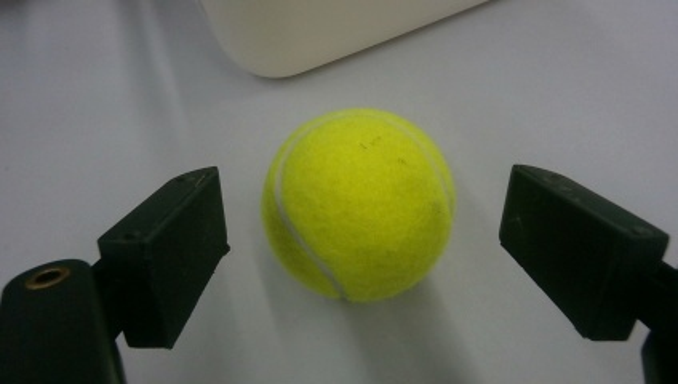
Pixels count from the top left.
pixel of the ball	x=358, y=204
